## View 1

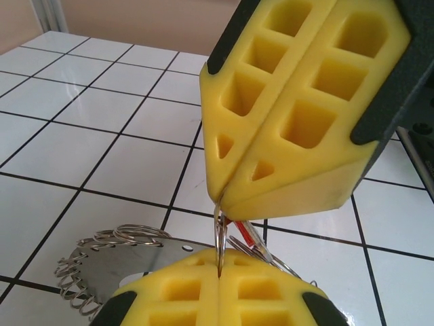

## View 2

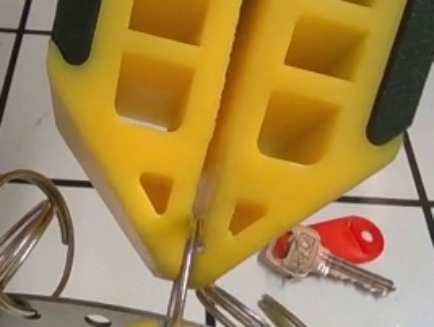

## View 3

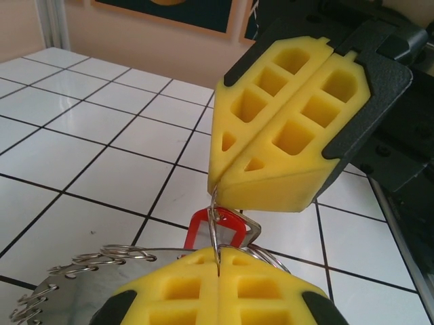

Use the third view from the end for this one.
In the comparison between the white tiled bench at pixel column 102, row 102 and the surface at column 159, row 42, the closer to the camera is the white tiled bench at pixel column 102, row 102.
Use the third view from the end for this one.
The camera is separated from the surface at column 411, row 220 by 295 millimetres.
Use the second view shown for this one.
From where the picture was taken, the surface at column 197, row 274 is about 98 millimetres away.
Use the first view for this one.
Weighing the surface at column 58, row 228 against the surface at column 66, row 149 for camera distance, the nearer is the surface at column 58, row 228.
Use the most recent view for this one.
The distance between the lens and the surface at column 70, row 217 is 273 millimetres.
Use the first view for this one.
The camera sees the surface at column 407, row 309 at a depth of 225 millimetres.
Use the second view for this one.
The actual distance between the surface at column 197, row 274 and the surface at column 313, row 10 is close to 42 millimetres.
